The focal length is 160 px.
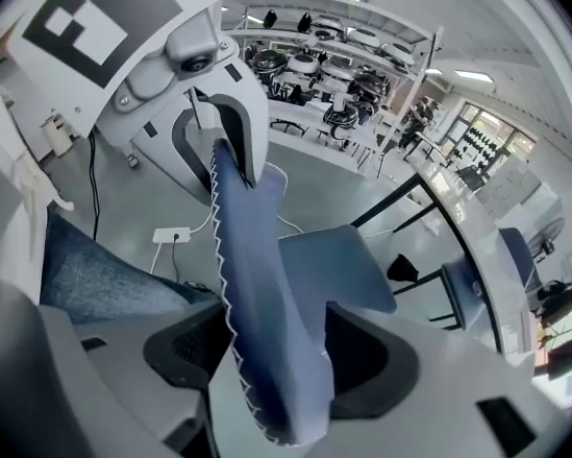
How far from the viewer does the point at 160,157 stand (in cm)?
9.4

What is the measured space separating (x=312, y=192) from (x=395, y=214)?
3.018 feet

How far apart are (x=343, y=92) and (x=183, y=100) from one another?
64.53 inches

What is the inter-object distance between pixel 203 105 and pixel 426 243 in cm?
296.8

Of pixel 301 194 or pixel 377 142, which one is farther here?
pixel 377 142

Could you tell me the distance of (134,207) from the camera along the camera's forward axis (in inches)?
37.27

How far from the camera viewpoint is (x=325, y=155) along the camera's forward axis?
2.063 m

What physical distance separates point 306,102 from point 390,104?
4.177 feet

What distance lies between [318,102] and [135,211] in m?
2.737

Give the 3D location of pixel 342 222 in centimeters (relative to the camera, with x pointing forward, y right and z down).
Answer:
(124.8, 46.0, -5.0)

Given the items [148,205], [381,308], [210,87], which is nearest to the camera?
[210,87]

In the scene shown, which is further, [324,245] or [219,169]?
[324,245]

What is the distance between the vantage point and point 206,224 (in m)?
1.008

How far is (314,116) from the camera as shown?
5.334 ft

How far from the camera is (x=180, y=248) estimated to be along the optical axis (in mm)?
879

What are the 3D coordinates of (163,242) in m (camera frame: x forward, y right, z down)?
(0.862, -0.796, 0.091)

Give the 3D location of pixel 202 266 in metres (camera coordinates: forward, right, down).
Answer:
(0.861, -0.497, 0.226)

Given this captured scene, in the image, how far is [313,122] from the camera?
1492 millimetres

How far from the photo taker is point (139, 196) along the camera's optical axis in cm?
99.9

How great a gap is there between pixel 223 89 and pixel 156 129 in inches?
2.26

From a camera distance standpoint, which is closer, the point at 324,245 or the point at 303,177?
the point at 324,245

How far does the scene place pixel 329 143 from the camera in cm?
213.4

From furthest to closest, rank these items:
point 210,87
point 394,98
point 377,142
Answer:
point 377,142, point 394,98, point 210,87
